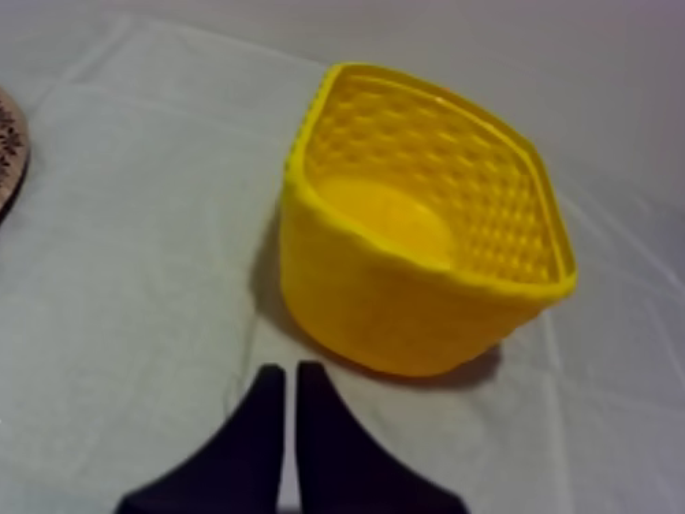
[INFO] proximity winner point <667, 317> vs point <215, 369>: point <215, 369>
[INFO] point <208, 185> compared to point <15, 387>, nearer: point <15, 387>
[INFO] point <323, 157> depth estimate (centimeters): 41.5
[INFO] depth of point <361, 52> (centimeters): 59.6
